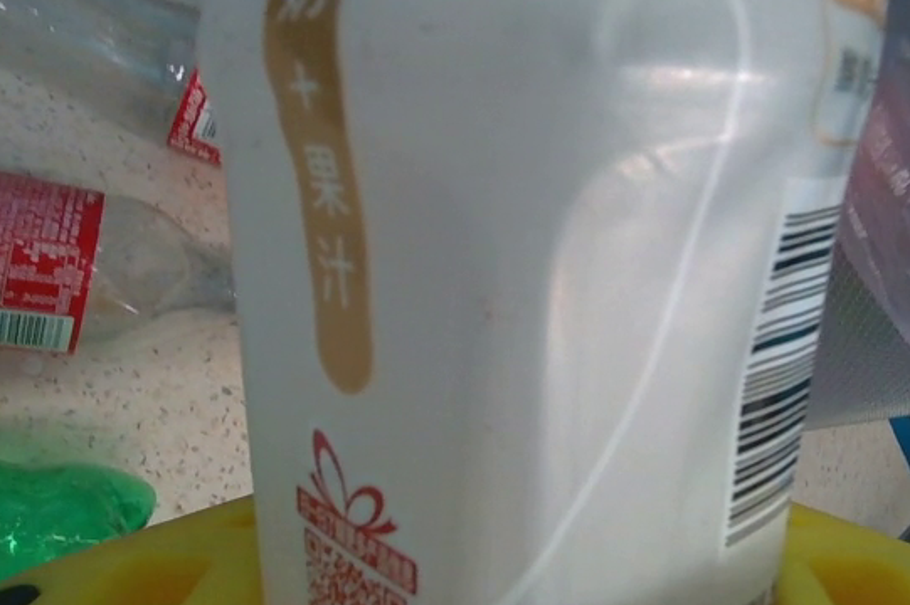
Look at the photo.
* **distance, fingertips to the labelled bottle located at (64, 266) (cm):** 19.4
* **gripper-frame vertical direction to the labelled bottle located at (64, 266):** down
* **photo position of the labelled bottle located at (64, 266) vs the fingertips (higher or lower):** higher
